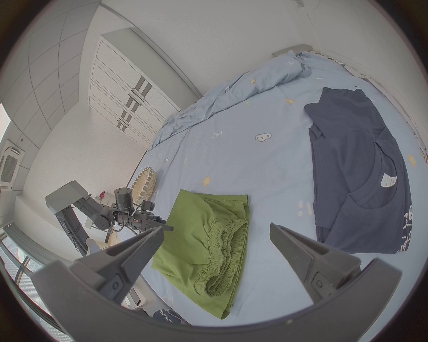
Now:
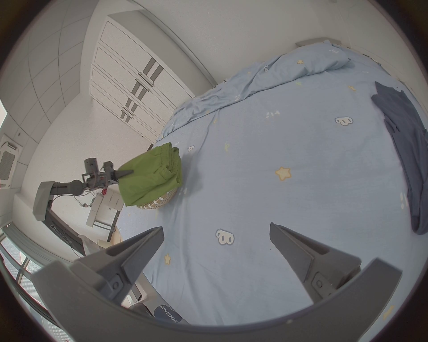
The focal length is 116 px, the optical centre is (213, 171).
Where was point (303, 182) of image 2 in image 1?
[214, 186]
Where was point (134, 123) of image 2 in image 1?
[129, 132]
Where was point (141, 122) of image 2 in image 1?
[135, 131]
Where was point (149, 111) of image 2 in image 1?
[142, 122]
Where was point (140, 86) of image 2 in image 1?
[133, 100]
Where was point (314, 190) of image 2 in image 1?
[218, 192]
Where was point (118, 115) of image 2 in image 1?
[114, 124]
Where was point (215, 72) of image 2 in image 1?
[200, 85]
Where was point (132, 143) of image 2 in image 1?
[128, 150]
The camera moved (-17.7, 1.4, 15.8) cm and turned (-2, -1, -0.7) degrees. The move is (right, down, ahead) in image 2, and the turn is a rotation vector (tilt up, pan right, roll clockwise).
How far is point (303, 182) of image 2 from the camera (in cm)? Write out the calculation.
Same point in image 1: (214, 186)
Lens distortion: too large to triangulate
Depth by eye ~ 20.2 cm
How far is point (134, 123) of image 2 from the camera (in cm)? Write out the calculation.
Same point in image 1: (129, 132)
Lens distortion: too large to triangulate
Depth by eye ~ 177.5 cm
